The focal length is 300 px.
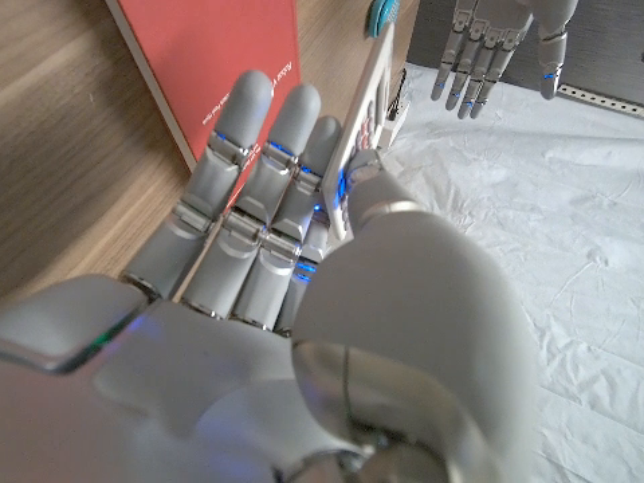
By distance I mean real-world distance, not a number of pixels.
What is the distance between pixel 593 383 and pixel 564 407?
0.082m

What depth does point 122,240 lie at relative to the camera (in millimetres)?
234

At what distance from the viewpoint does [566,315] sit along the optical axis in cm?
72.3

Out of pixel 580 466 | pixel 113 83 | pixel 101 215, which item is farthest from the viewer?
pixel 580 466

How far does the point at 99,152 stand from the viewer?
190mm

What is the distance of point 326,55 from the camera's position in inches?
17.33

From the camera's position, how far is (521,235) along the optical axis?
0.817m

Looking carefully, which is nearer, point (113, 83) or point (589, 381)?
point (113, 83)

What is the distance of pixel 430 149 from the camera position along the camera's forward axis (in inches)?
37.64

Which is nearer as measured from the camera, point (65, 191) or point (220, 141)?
point (220, 141)

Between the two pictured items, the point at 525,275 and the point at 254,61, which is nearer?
the point at 254,61

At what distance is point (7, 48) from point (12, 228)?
0.090 metres

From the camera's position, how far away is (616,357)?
2.248ft

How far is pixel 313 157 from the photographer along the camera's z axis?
0.398 feet

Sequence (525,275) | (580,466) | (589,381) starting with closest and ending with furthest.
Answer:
1. (580,466)
2. (589,381)
3. (525,275)

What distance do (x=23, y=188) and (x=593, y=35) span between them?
74.40 inches

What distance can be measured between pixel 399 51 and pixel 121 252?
2.634 ft

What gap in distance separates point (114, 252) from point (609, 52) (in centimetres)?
191.1

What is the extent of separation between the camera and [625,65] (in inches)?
55.21

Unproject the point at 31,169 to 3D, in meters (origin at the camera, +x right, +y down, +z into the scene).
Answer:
(-0.170, -0.039, 0.157)

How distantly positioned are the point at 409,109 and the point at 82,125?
3.345ft

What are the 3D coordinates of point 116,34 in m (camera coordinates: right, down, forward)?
(-0.128, -0.119, 0.174)

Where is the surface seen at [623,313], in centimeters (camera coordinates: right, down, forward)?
(65.1, 14.6, 72.7)
